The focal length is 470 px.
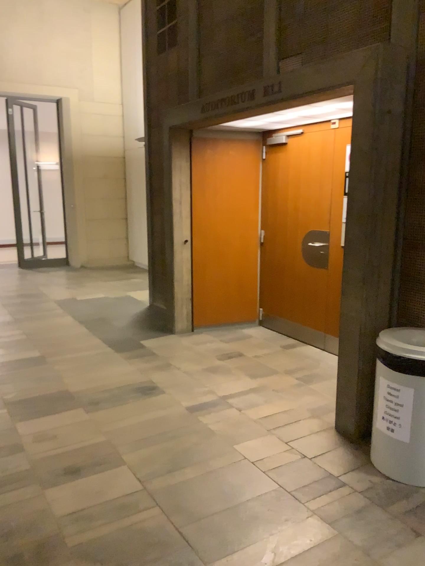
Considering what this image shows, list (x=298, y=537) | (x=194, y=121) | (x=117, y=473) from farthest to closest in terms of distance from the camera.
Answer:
(x=194, y=121) > (x=117, y=473) > (x=298, y=537)

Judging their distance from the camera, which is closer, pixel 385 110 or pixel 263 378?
pixel 385 110

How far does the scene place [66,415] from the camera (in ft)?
10.3

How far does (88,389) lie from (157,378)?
1.80 ft

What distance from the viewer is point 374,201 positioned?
2721 millimetres

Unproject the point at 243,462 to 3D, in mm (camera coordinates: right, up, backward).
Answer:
(178, -1035, -2635)

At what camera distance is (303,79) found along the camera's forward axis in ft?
10.0

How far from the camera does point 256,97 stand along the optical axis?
3.43 metres

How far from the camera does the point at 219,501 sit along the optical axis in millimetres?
2293

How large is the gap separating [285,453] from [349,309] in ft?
3.02

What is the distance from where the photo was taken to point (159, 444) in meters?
2.81

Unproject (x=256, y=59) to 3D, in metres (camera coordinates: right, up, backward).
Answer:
(0.37, 1.77, -3.84)

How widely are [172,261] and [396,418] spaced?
9.81 ft

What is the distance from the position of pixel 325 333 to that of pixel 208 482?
235cm

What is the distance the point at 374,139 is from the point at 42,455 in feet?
8.50

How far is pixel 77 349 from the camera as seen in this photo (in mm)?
4430

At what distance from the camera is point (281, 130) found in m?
4.61

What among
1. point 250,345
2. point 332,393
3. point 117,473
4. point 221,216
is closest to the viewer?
point 117,473

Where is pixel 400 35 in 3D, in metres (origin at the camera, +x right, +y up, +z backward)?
(1.07, 1.37, -2.67)

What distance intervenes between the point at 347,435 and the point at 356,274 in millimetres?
991

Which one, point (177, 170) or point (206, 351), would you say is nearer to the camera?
point (206, 351)

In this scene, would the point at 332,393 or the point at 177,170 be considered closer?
the point at 332,393

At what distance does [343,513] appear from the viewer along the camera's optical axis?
87.4 inches
